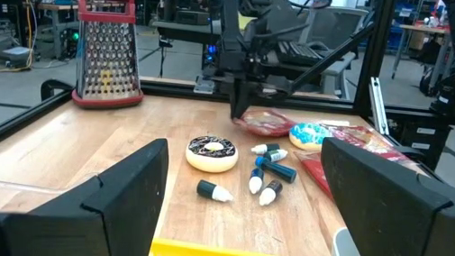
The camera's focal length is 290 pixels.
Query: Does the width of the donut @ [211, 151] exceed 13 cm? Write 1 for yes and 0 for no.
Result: 0
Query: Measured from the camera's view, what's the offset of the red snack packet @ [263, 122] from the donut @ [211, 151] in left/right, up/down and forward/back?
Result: 10.6 cm to the right, 3.2 cm up, 15.8 cm forward
